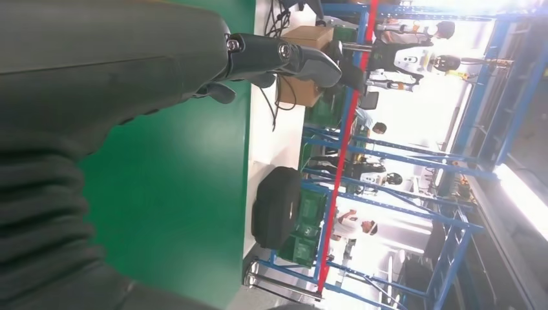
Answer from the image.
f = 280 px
From this vantage point, how far off is the point at 331,48?
a: 76 inches
b: 9 inches
c: 37 inches
d: 18 inches
c

